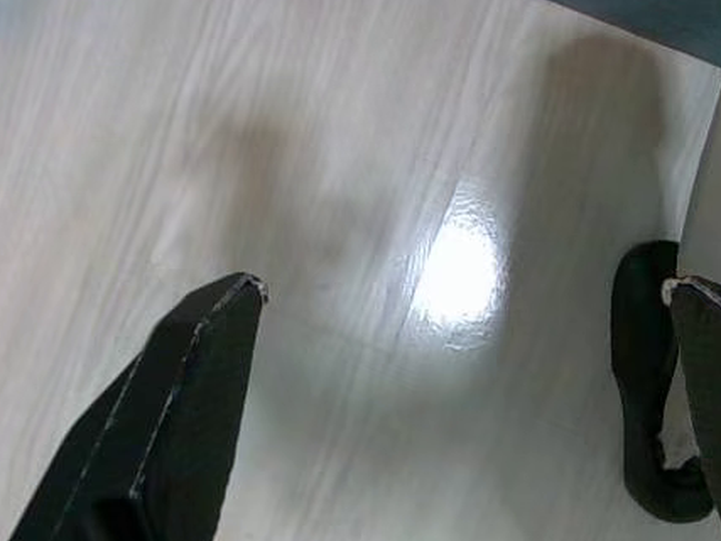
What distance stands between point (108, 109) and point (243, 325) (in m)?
0.49

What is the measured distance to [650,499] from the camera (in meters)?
0.51

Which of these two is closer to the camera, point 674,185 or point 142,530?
point 142,530

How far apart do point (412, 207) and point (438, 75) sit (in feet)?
0.34

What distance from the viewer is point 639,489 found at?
0.52 metres

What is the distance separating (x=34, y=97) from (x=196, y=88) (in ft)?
0.41

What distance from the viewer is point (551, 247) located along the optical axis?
1.744 ft

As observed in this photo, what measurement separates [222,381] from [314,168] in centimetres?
45.4

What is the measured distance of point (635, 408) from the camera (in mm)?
506

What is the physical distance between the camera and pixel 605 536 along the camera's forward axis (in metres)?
0.53

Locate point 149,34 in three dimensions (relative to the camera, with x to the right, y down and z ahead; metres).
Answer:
(-0.162, -0.182, 0.535)

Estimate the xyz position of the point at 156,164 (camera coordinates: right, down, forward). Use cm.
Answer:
(-15.7, -8.2, 54.3)

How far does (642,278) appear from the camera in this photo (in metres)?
0.49

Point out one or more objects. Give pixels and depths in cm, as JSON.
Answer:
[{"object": "pale wood floor", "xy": [296, 159], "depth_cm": 53.7}]

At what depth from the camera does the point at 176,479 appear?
0.258ft

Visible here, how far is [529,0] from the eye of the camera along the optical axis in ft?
1.71

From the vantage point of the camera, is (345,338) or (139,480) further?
(345,338)

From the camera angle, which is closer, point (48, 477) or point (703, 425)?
point (48, 477)
